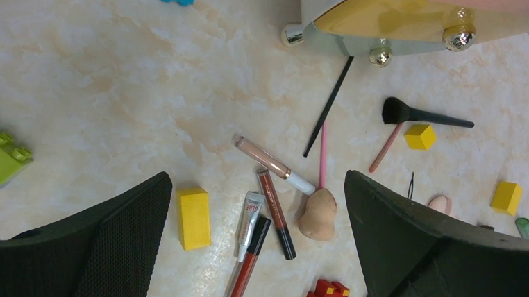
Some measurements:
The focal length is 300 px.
1. Determine whether the pink stick at pixel column 323, row 139 is within 300 millimeters of the end-effector fingertips.
Yep
2. Fingertips to the black pencil: how far in millimetres? Number only.
256
3. Robot, is the shiny round knob at pixel column 457, row 35 under 260 millimeters from your finger tips?
Yep
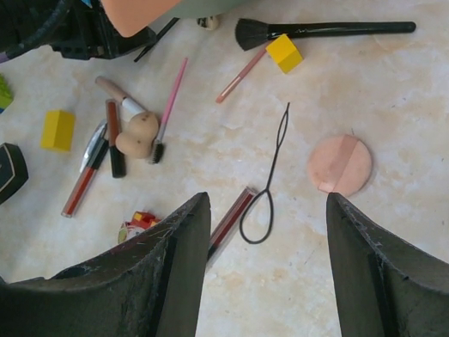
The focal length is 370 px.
4. Determine whether the red gloss stick at pixel column 102, row 146 is within 270 millimeters of the end-effector fingertips.
Nope
5. Fingertips to the black brush at pixel column 256, row 32: how far in millimetres? Number only.
299
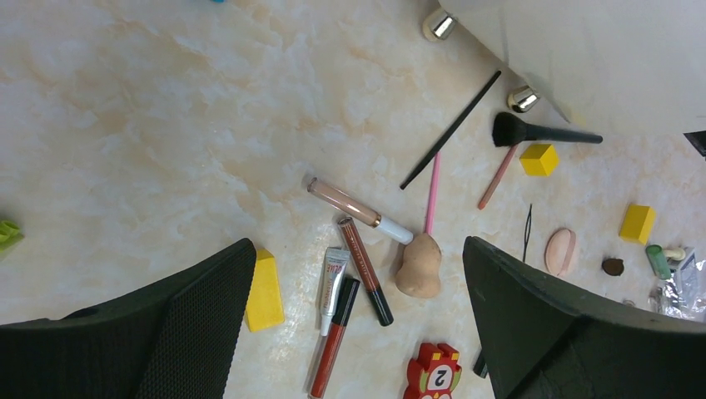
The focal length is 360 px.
6. Determine whether the black pencil is within 100 millimeters of the end-effector fingertips.
Nope
7. Fingertips to the pink stick at pixel column 437, row 158: how far in millimetres? Number only.
209
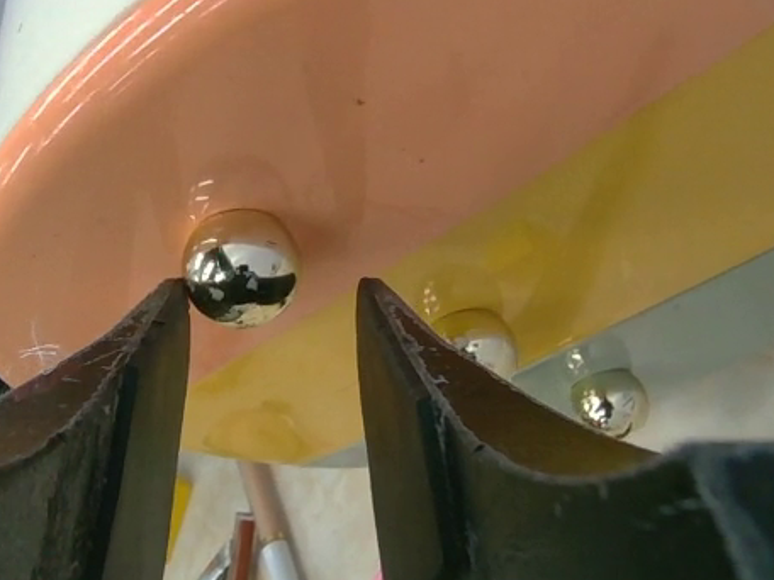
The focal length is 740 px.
8. Determine whether the shiny round knob at pixel column 241, row 256 is within 40 millimeters of the end-effector fingertips.
Yep
